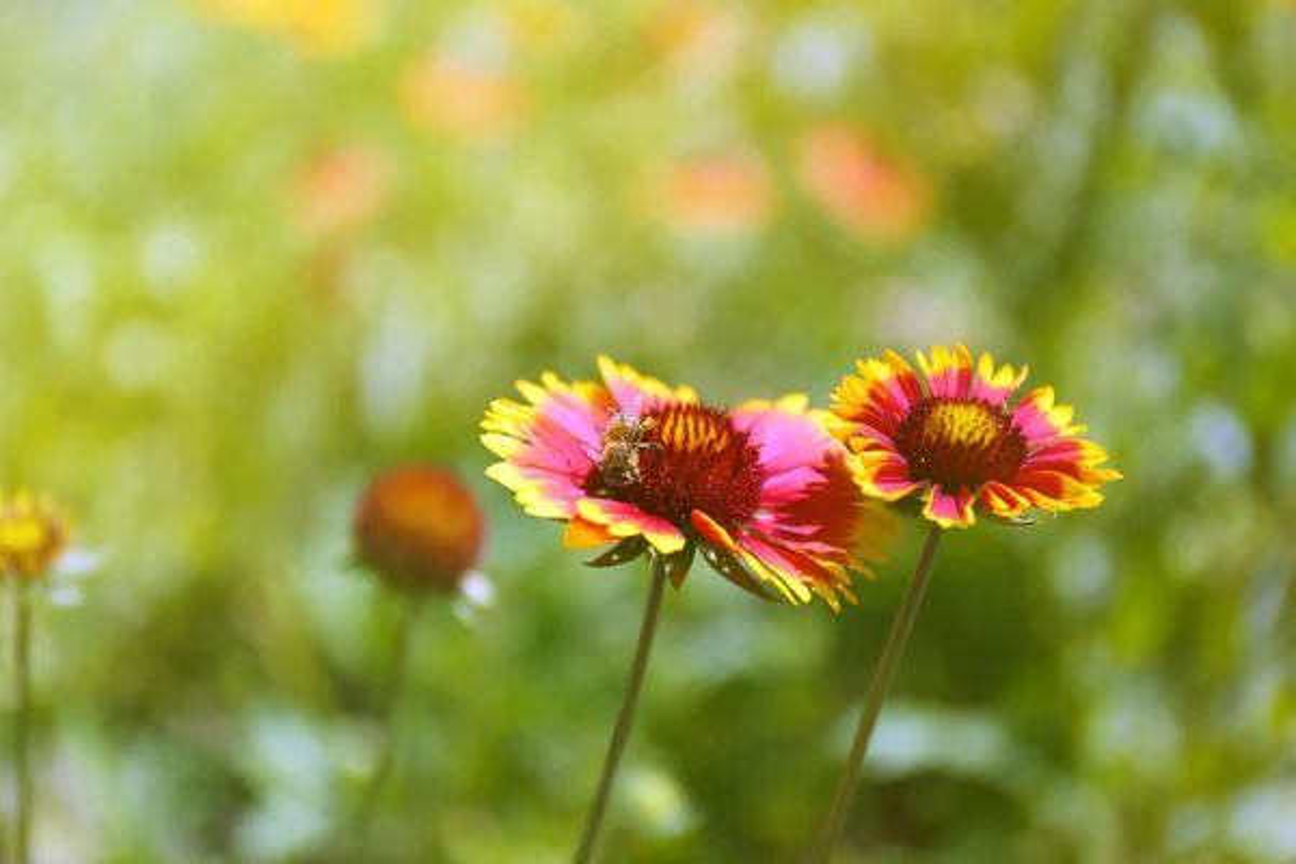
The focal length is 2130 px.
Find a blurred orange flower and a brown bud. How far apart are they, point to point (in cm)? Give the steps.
Blurred orange flower: at (860, 184), depth ≈ 85.8 cm
Brown bud: at (420, 528), depth ≈ 45.2 cm
Offset across the image ≈ 18.0 cm
Depth offset = 85.8 - 45.2 = 40.6 cm
Total distance = sqrt(offset across the image^2 + depth offset^2) = sqrt(18.0^2 + 40.6^2) = 44.4 cm
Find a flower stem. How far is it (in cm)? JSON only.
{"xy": [389, 716], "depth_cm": 44.3}
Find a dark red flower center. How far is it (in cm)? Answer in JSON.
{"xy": [685, 467], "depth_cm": 34.9}
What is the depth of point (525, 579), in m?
0.68
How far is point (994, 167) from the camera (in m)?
0.92
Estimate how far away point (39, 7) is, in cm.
88.2
